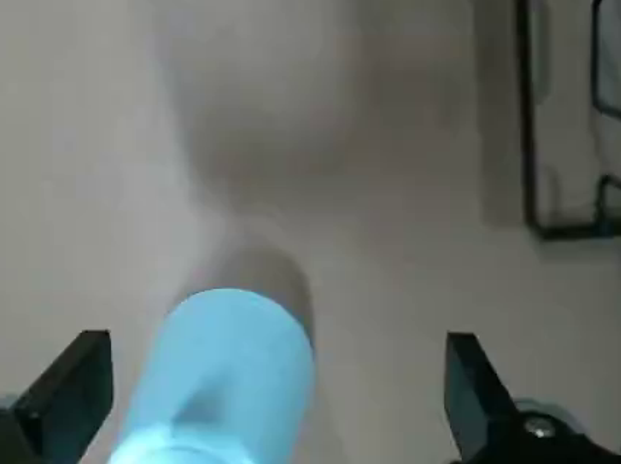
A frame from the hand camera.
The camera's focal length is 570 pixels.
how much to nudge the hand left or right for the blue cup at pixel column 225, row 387 Left 2 cm
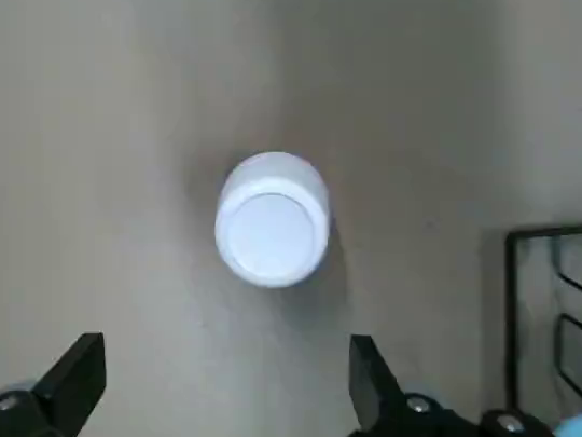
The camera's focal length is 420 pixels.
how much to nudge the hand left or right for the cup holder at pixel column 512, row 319 Right 19 cm
